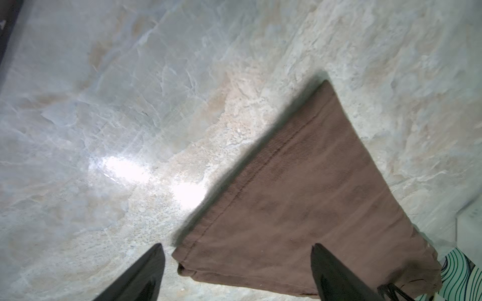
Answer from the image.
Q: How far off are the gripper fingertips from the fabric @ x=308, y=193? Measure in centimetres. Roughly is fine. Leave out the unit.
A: 14
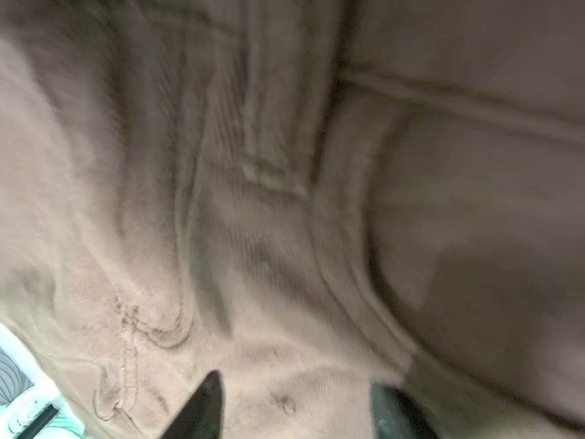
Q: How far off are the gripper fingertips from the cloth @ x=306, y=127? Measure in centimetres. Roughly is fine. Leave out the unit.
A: 8
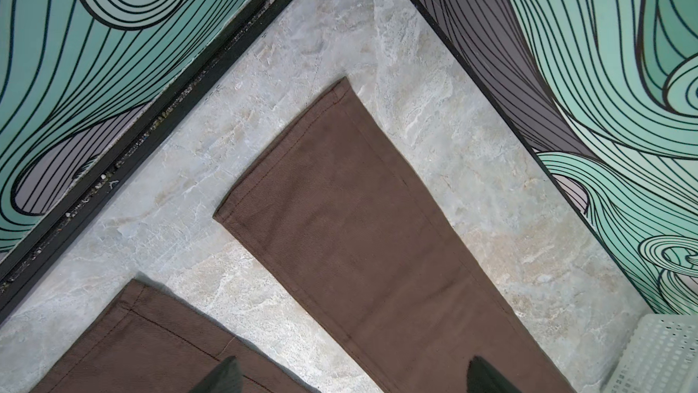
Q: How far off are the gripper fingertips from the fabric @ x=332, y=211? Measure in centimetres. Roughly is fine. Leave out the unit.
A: 24
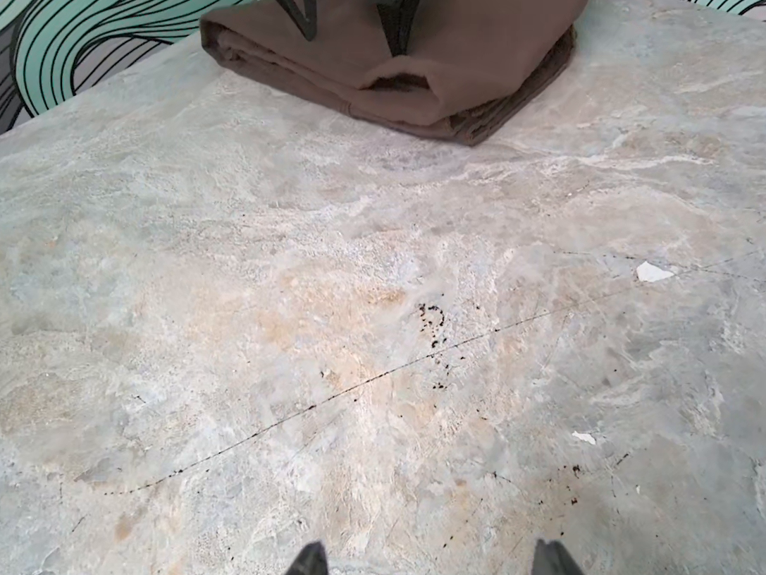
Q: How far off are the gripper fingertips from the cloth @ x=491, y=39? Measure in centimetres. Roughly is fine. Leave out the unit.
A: 42
